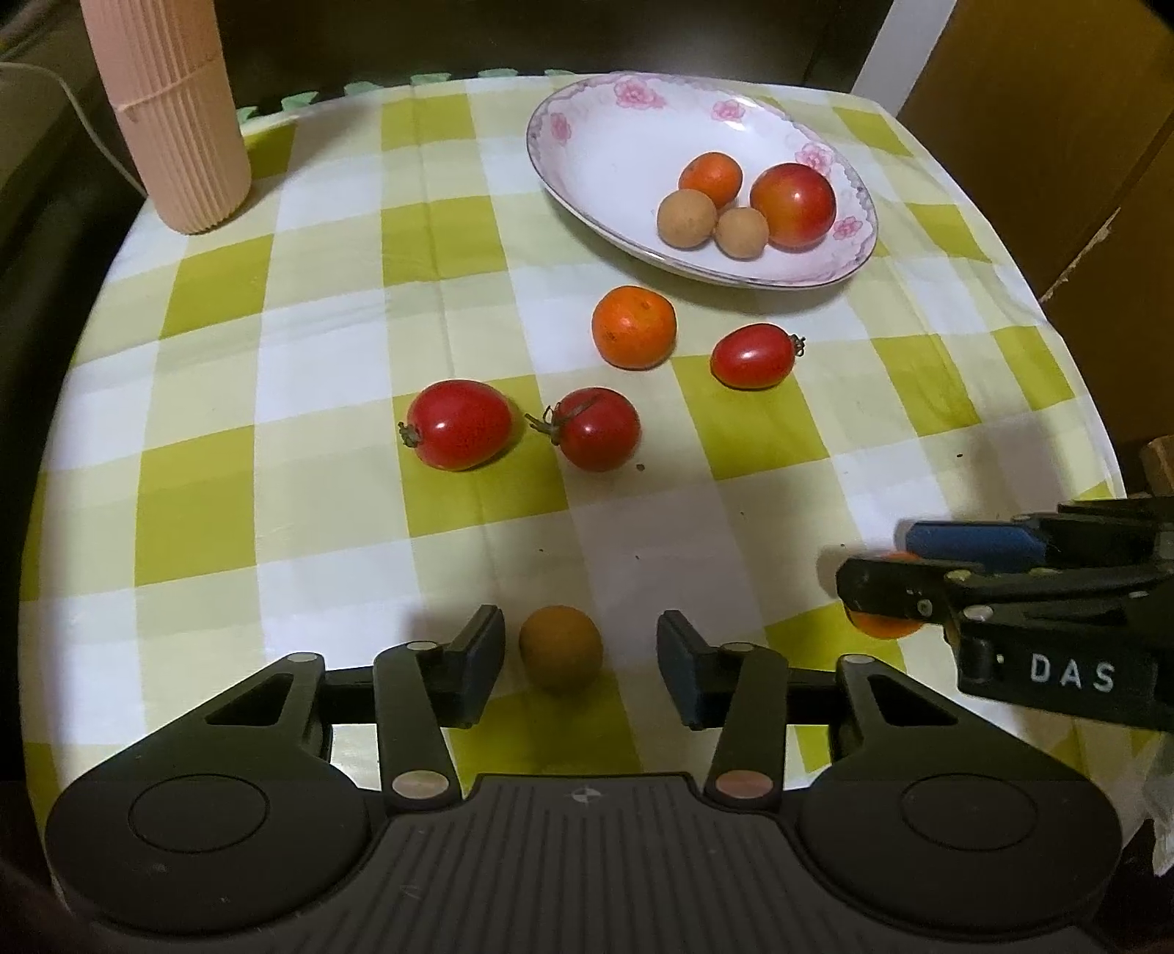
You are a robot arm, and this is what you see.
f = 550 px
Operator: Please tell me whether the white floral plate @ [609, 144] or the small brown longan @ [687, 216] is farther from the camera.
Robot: The white floral plate
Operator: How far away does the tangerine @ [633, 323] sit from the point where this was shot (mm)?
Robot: 195 millimeters
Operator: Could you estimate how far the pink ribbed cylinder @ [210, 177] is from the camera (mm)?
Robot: 185 millimeters
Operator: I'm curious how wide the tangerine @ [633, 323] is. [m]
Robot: 0.032 meters
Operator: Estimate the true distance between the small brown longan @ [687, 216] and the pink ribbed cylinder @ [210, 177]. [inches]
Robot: 9.1 inches
